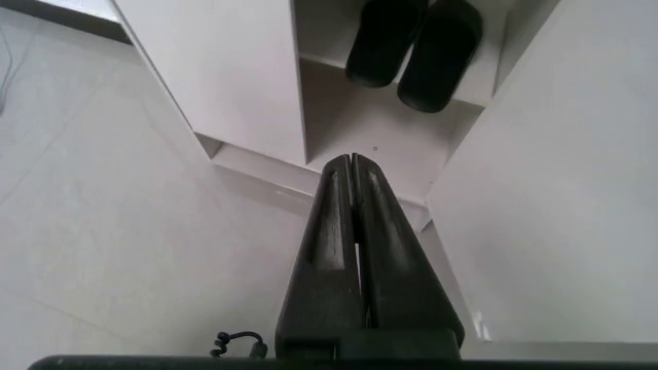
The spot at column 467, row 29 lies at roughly 19 inches from the camera.
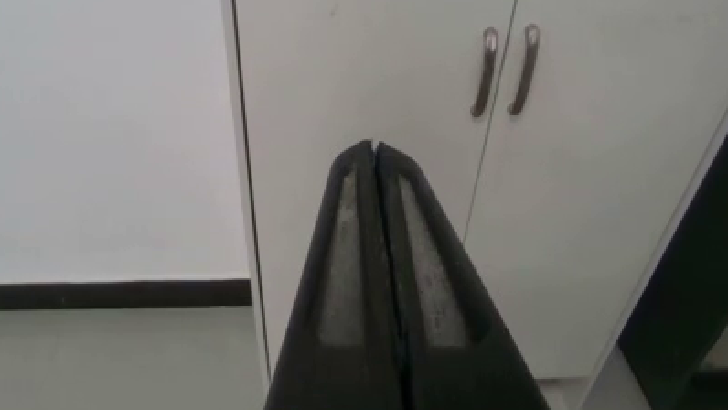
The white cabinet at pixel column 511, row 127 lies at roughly 24 inches from the camera.
